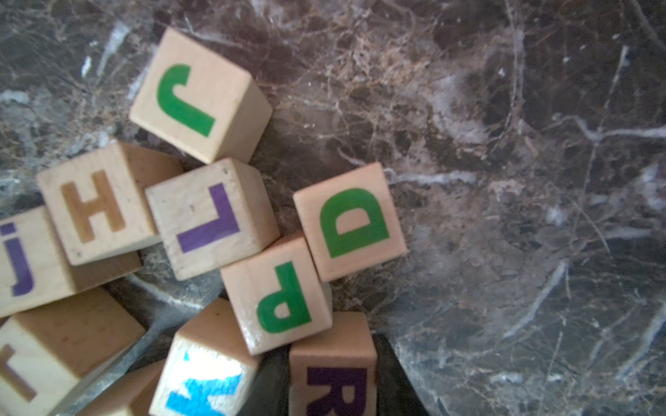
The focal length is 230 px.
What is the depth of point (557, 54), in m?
0.101
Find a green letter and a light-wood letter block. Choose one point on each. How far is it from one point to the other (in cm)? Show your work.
Green letter: at (290, 296), depth ≈ 7.6 cm
Light-wood letter block: at (202, 104), depth ≈ 7.3 cm
Offset in the image plane ≈ 6.3 cm
Depth offset = 7.6 - 7.3 = 0.3 cm
Straight-line distance = √(offset in the image plane² + depth offset²) = √(6.3² + 0.3²) = 6.3 cm
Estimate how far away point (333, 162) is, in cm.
10.3
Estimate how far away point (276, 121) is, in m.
0.102
